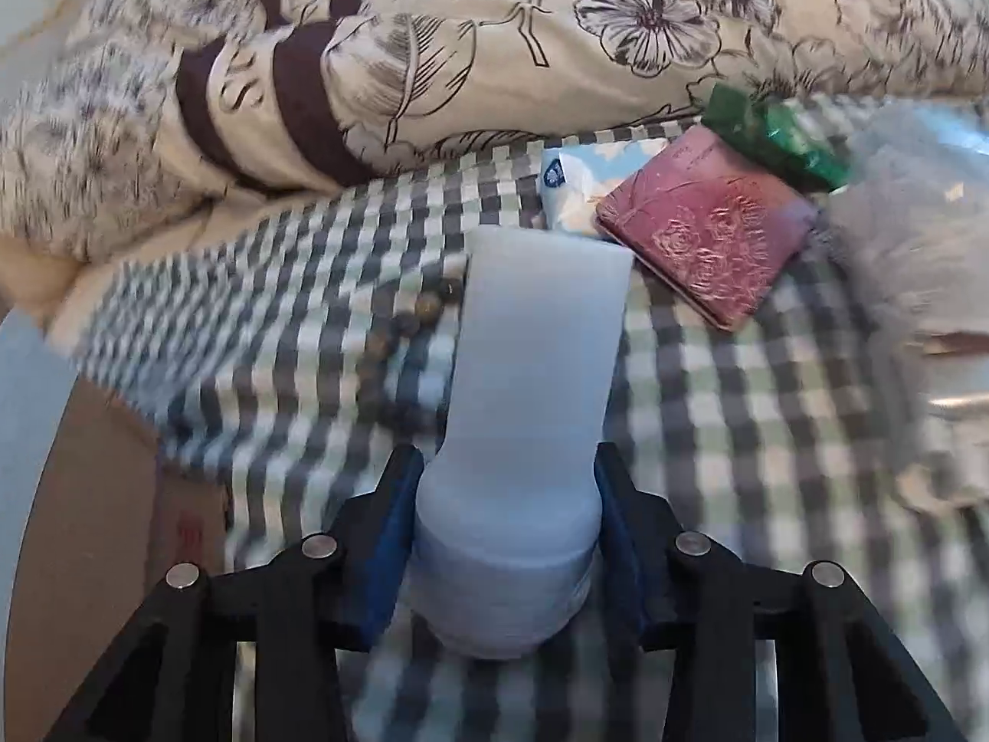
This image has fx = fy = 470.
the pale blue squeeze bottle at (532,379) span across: 3.2 cm
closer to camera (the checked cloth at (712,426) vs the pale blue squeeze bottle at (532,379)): The pale blue squeeze bottle
